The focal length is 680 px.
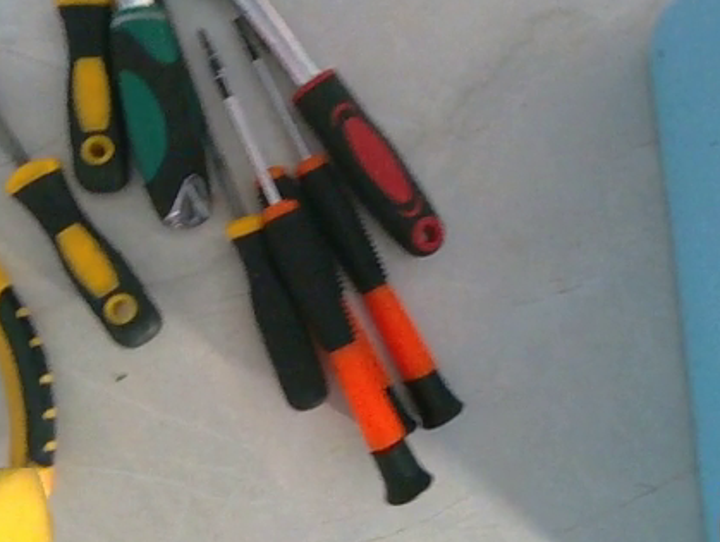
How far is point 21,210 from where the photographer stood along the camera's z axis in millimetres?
203

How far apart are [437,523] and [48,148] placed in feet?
0.565

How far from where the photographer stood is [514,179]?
0.786ft

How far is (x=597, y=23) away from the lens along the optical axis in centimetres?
25.0

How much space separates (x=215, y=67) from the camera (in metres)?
0.210

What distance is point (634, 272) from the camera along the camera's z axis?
0.815 ft

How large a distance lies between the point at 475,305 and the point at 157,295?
105mm

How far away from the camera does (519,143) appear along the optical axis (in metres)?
0.241

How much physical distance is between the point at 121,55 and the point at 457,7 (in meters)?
0.118

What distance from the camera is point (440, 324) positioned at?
23.0 centimetres

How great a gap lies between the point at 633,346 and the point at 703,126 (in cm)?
8.2

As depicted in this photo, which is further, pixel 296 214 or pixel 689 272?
pixel 689 272

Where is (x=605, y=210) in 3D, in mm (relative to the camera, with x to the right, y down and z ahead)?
(91, -22, 247)

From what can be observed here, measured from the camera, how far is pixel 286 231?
0.653 ft

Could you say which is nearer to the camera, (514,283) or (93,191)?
(93,191)

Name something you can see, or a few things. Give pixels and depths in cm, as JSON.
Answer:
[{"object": "orange-and-black screwdrivers", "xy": [346, 353], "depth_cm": 20.0}, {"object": "ratchet", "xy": [291, 50], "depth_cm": 21.3}, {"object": "yellow-and-black screwdrivers", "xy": [81, 248], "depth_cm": 19.2}]

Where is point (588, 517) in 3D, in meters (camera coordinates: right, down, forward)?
(0.081, 0.087, 0.239)
